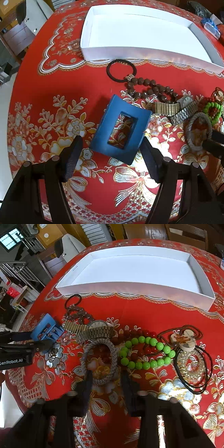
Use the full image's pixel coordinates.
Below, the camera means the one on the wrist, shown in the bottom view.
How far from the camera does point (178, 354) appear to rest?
0.116 m

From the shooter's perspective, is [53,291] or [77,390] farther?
[53,291]

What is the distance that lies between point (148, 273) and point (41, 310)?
30.3 cm

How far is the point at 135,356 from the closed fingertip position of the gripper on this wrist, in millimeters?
44

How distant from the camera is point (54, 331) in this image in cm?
17.2

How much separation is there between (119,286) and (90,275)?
13.6cm

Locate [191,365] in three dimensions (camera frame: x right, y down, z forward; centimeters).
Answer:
(10.5, 3.4, 10.5)

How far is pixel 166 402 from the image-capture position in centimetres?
6.1

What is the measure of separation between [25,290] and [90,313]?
261.7 cm

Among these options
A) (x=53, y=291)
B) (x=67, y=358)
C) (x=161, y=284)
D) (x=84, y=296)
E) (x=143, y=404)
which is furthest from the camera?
(x=53, y=291)

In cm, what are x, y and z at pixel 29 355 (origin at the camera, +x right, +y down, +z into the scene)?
(-10.3, 2.2, 10.2)

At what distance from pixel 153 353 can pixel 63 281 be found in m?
0.274

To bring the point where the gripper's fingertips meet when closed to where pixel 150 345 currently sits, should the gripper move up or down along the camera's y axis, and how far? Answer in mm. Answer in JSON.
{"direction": "up", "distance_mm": 38}

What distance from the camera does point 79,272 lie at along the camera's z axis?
0.281m

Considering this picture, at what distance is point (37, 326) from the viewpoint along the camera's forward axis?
175 millimetres

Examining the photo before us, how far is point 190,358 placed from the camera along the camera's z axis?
4.32 inches

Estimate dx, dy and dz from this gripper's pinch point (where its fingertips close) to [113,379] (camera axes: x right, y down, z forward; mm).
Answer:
(10, 5, 2)

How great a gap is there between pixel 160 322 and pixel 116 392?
113 millimetres

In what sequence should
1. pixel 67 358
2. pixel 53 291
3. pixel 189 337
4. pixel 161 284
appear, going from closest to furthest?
pixel 189 337
pixel 161 284
pixel 67 358
pixel 53 291

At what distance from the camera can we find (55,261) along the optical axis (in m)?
0.708

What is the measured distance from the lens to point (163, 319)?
0.144 metres

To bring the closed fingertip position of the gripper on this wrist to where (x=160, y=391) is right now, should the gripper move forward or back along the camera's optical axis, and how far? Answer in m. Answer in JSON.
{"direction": "back", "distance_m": 0.021}

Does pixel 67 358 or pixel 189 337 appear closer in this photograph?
pixel 189 337

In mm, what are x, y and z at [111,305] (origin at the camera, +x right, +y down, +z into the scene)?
(-1, -55, 183)

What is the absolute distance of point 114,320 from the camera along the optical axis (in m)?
0.167

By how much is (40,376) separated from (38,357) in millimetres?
43
